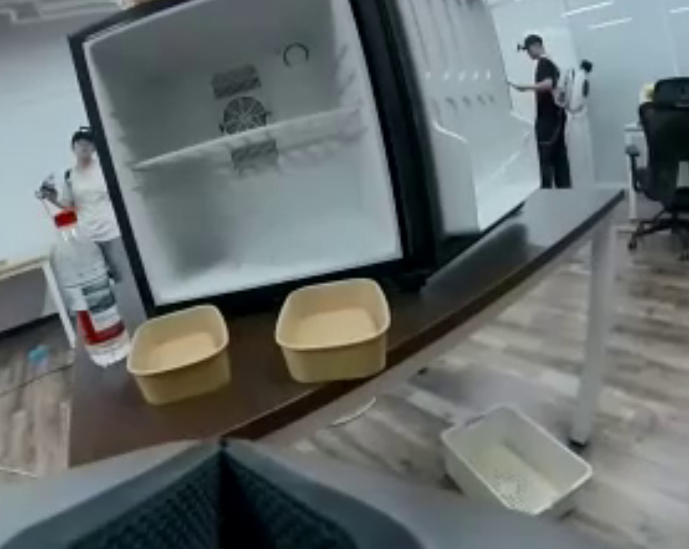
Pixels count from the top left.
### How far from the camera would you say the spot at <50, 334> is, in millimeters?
2596 millimeters

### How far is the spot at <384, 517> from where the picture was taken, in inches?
2.8 inches

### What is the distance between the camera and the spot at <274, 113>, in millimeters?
664 millimeters

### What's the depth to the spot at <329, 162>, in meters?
0.712 meters

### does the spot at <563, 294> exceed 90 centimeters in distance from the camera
yes

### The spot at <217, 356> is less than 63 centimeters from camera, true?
yes

